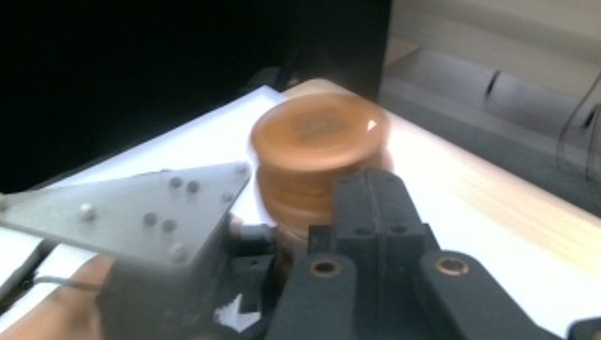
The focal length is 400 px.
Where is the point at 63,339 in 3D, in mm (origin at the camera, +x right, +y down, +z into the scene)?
(-98, 70, 171)

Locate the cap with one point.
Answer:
(320, 154)

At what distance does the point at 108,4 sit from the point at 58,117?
22.8 centimetres

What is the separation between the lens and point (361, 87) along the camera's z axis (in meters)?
1.346

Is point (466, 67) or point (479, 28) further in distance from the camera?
point (466, 67)

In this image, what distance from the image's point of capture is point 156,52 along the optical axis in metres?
0.835

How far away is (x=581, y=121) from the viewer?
62.92 inches

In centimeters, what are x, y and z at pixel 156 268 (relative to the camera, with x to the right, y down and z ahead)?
(-4.2, 2.9, 12.0)

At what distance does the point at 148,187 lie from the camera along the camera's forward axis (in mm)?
141

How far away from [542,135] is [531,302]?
1.497 metres

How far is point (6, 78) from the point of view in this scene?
0.697 meters

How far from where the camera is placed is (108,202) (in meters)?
0.133

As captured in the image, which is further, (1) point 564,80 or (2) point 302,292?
(1) point 564,80

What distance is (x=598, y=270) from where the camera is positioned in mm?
352

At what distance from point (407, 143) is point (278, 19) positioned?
2.023 ft

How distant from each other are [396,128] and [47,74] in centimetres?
61.2

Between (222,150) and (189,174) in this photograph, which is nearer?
(189,174)

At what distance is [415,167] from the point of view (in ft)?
1.567
